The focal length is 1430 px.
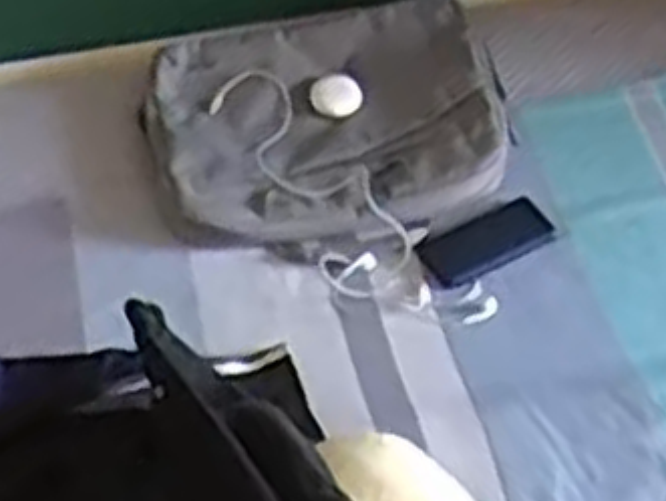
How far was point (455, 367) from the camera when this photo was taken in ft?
5.016

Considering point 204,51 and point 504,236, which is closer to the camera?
point 504,236

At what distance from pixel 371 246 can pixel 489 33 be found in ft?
1.333

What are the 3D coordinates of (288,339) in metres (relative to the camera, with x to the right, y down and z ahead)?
(-0.049, 0.097, 1.578)

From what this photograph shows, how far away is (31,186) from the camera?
178.4 cm

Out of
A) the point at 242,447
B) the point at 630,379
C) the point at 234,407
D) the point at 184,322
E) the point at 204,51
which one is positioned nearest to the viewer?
the point at 242,447

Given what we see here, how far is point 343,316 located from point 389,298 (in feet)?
0.187

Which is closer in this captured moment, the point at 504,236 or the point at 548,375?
the point at 548,375

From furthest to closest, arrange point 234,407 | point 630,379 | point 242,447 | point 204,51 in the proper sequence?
point 204,51
point 630,379
point 234,407
point 242,447

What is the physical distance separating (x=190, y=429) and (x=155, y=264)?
0.589 metres

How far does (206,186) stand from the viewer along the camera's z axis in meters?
1.701

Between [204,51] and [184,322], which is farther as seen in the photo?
[204,51]

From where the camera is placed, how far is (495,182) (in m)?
1.733

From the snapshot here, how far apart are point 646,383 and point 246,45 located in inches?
29.42

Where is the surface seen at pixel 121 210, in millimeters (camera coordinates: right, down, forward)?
(-259, -50, 1758)

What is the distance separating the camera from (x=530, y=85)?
1.873 meters

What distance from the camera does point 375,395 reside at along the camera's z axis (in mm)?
1517

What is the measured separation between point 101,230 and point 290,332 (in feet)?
1.001

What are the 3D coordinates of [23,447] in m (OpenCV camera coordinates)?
(-0.285, 0.181, 1.325)

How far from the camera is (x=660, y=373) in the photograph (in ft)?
4.901

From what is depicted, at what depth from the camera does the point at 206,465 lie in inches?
42.71

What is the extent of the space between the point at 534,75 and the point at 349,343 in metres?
0.522

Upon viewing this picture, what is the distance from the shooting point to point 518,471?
4.619 ft
